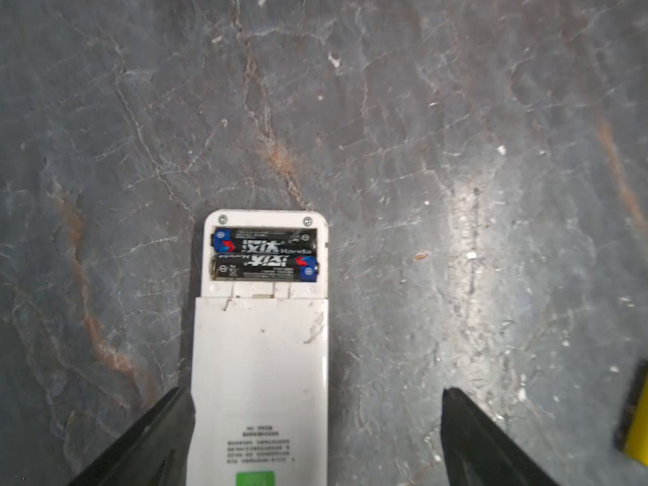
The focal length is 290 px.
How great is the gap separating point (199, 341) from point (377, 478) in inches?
3.86

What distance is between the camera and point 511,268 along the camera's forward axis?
0.145 meters

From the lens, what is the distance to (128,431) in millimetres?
71

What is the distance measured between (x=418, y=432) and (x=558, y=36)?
0.663 feet

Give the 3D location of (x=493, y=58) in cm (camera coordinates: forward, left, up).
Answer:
(15.5, -8.8, 9.0)

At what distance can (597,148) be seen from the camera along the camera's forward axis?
0.154 metres

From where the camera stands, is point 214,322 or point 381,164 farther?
point 381,164

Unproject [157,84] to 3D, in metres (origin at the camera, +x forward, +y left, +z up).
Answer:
(0.140, 0.082, 0.073)

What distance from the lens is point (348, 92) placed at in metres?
0.147

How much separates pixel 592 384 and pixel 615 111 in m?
0.130

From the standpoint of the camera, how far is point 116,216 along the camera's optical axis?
13.3cm

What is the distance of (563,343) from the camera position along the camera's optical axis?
144mm

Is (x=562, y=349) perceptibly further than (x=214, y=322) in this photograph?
Yes

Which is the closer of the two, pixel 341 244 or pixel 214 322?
pixel 214 322

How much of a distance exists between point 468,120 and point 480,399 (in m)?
0.126

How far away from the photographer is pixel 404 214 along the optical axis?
14.4cm

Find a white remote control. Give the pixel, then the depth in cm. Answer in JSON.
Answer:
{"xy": [260, 371], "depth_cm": 11.8}

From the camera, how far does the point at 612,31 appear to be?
0.529 feet
